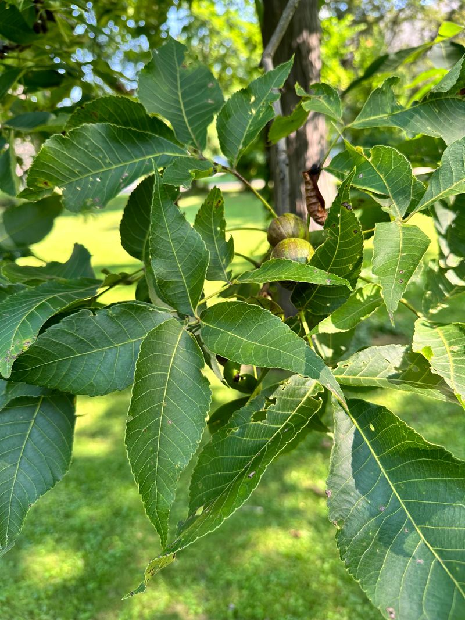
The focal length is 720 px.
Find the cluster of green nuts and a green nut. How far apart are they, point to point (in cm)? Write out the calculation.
Cluster of green nuts: pixel (289, 239), depth ~ 55.4 cm
Green nut: pixel (293, 250), depth ~ 54.3 cm
Offset across the image ~ 1.0 cm
Depth offset = 55.4 - 54.3 = 1.1 cm
Distance = sqrt(offset across the image**2 + depth offset**2) = sqrt(1.0**2 + 1.1**2) = 1.5 cm
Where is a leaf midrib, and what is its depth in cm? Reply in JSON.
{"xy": [160, 425], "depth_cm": 46.1}
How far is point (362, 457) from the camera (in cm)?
48.0
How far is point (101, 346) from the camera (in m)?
0.488
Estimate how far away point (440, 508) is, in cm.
44.8
